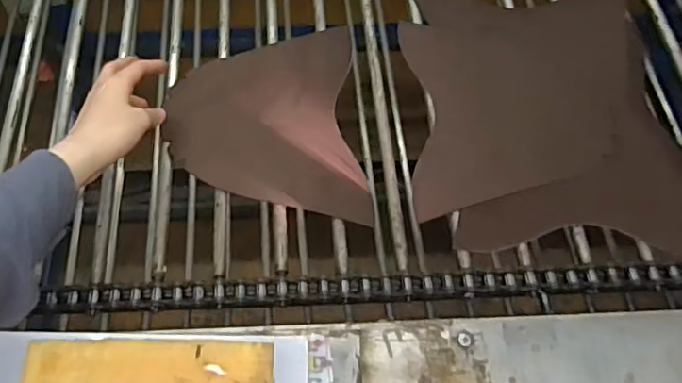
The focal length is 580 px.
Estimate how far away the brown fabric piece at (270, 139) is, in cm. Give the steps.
Edge pixels: (170, 155), (355, 157)
Actual size ≈ 19.6 cm
Size in the image = √((355 − 170)² + (157 − 155)²) = 185 px
Depth = focal length × actual size ÷ size in the image = 580 × 19.6 ÷ 185 = 61.4 cm
